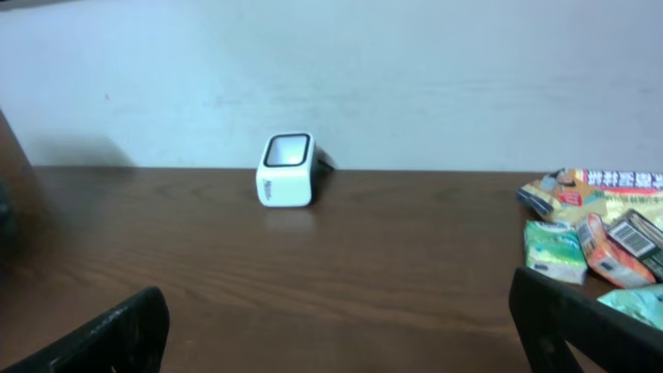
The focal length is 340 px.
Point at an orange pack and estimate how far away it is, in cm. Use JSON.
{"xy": [611, 262], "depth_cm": 32.5}
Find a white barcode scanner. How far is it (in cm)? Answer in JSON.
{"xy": [288, 162], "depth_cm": 54.4}
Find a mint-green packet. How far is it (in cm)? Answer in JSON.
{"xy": [553, 250], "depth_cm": 35.6}
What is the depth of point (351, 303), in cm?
35.9
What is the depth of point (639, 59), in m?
0.453
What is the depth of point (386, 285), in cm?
37.6
